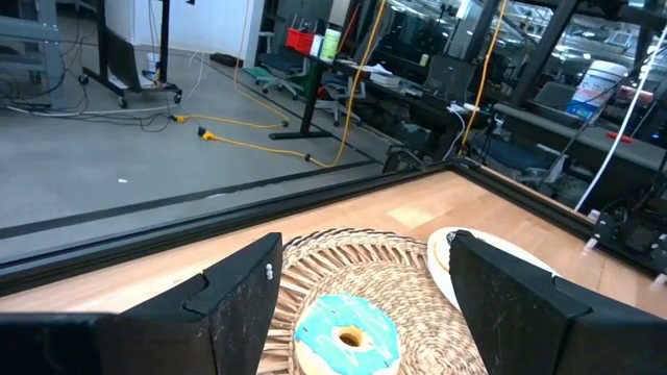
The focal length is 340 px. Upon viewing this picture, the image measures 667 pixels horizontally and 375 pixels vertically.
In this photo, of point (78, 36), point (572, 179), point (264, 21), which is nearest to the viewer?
point (572, 179)

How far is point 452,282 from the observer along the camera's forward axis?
0.102 m

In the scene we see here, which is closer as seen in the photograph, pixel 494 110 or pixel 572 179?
pixel 572 179

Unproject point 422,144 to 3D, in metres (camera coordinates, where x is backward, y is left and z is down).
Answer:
(-3.004, -0.767, -0.418)

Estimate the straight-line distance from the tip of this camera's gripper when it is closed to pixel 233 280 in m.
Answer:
0.050

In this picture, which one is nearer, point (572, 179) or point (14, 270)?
point (14, 270)

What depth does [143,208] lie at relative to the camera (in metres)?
1.603

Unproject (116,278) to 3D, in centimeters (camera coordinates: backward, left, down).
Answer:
(-26.8, 17.7, 7.0)

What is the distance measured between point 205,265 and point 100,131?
2.328 m

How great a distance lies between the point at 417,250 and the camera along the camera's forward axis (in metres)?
0.440

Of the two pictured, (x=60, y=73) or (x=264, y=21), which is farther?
(x=264, y=21)

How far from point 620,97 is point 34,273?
1402 mm

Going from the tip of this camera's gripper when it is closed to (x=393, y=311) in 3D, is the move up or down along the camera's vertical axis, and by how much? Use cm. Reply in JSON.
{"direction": "down", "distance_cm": 9.8}

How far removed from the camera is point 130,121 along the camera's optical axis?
93.58 inches

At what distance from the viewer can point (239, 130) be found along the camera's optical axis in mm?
2746

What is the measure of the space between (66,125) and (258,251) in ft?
8.609

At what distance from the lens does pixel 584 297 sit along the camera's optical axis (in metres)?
0.065

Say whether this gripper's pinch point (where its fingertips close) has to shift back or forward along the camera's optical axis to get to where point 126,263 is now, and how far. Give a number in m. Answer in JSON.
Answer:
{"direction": "forward", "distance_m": 0.184}

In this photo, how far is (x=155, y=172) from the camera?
75.31 inches

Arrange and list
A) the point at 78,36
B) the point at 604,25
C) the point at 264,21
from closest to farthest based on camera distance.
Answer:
the point at 604,25
the point at 78,36
the point at 264,21

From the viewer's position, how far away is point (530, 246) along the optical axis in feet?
1.830

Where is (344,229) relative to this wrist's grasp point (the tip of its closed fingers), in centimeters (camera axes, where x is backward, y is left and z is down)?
(-33.0, 0.0, 3.1)

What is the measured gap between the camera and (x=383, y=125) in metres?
3.516

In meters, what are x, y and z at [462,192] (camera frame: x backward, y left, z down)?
(-0.692, -0.258, 0.002)

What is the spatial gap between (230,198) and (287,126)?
57.15 inches

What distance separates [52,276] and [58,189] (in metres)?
1.690

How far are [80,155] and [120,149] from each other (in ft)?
0.693
